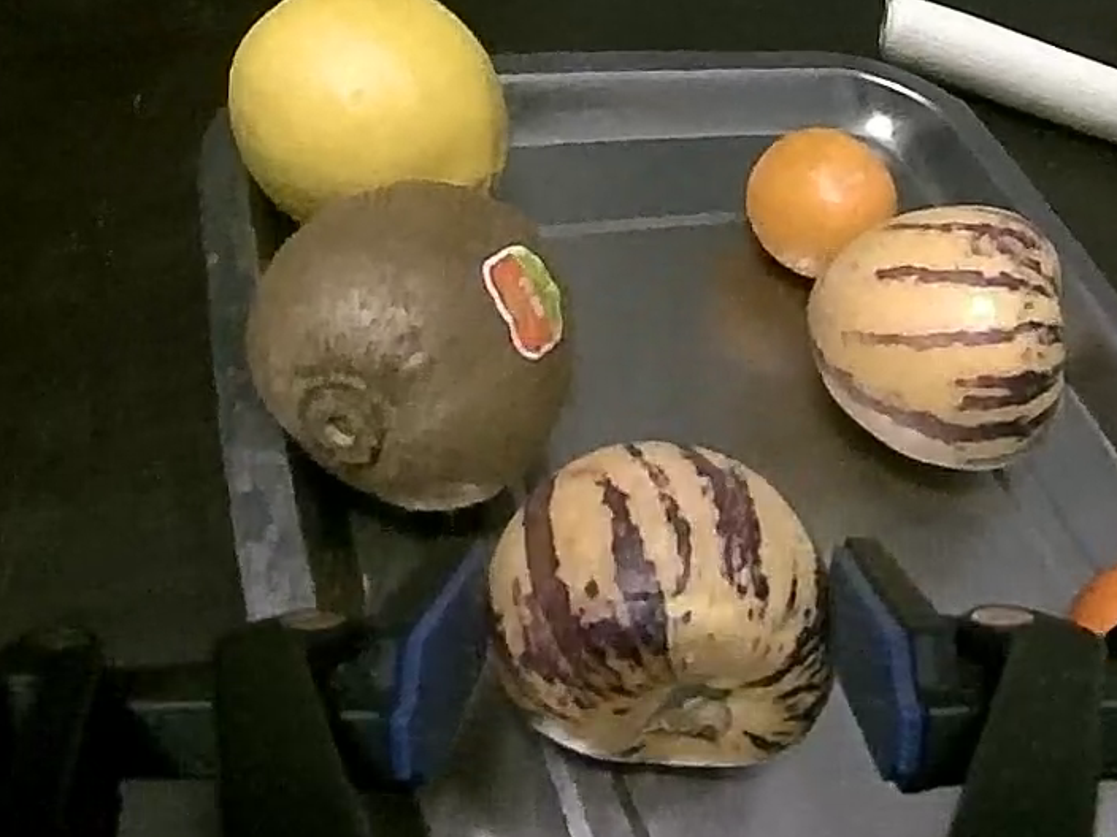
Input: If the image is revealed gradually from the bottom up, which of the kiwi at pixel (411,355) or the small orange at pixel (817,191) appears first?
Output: The kiwi
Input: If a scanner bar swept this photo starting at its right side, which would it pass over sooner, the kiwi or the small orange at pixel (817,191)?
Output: The small orange
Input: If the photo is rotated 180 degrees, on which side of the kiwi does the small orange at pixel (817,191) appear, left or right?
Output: Left
